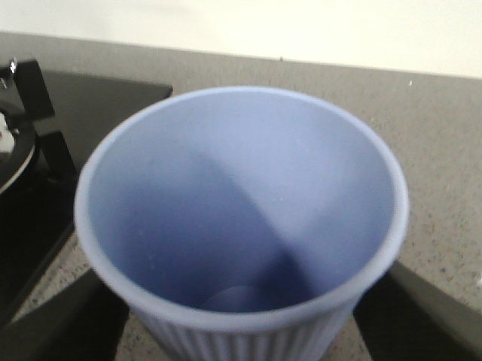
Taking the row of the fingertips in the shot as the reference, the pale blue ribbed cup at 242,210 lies above it.
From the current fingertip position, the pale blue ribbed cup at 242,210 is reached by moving 0.1 centimeters to the left, 0.8 centimeters up and 2.7 centimeters forward.
